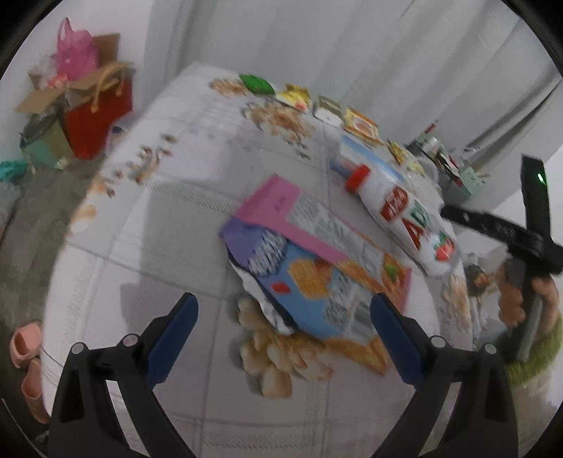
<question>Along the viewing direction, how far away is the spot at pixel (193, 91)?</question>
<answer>0.28 m</answer>
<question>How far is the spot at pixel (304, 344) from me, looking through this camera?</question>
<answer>0.16 m</answer>
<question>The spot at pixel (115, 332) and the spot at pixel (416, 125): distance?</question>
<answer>1.27 m</answer>
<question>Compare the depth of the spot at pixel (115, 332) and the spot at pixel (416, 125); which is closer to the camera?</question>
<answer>the spot at pixel (115, 332)</answer>
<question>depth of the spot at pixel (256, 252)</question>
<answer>0.17 m</answer>
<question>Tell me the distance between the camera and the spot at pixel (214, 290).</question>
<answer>0.16 m</answer>
